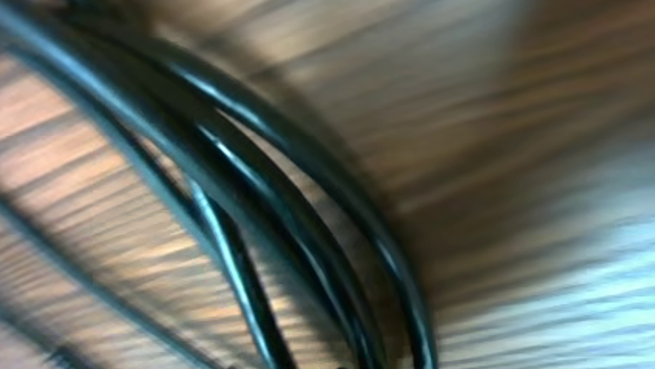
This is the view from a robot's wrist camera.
(1) What's the z-distance of the surface at (x=119, y=64) from the camera?
Solution: 7.7 centimetres
(2) What's the depth of the surface at (x=470, y=115) in this frame?
Solution: 6.5 centimetres
(3) Tell me the distance between the camera and the surface at (x=312, y=48).
Solution: 6.9 centimetres
(4) Could you estimate how far the surface at (x=152, y=277) is from the camera?
Solution: 11.7 centimetres
